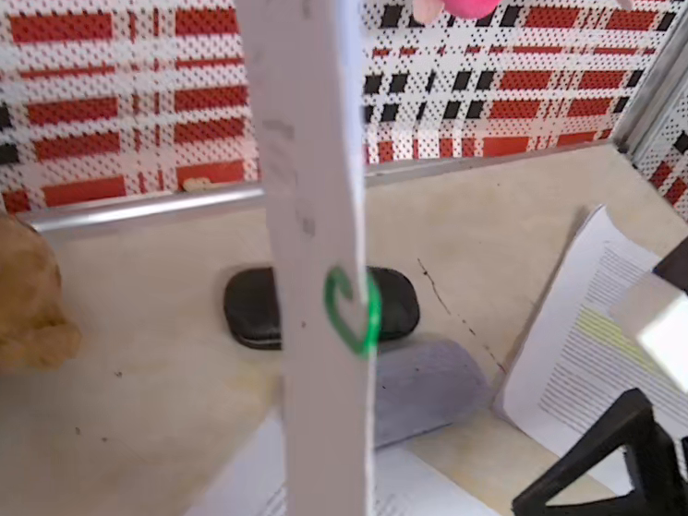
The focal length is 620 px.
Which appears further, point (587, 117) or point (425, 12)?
point (587, 117)

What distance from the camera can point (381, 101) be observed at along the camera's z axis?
2.221 feet

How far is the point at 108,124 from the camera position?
1.820 feet

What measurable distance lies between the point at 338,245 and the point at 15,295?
375 millimetres

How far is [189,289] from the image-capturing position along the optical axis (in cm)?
51.7

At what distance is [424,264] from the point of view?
0.595m

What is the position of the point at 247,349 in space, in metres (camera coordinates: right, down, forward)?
(-0.075, 0.069, 0.488)

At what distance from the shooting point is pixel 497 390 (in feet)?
1.676

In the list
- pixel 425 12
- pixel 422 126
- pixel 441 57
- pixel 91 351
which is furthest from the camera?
pixel 422 126

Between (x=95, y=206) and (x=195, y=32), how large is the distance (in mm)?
164

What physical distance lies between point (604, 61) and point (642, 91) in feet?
0.317

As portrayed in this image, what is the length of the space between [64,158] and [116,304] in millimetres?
145

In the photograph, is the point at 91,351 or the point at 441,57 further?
the point at 441,57

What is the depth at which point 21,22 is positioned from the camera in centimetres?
46.7

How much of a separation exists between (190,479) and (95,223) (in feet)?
0.789

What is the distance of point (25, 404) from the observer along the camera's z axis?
1.384 feet

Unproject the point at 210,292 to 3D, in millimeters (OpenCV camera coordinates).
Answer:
(-110, 29, 519)

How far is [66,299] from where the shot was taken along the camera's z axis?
19.11 inches

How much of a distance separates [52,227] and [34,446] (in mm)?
194

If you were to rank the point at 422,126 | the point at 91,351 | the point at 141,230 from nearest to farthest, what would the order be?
the point at 91,351, the point at 141,230, the point at 422,126

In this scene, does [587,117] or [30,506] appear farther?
[587,117]

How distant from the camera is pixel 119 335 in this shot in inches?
18.68

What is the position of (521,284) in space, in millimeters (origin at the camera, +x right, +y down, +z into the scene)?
(174, 27, 604)
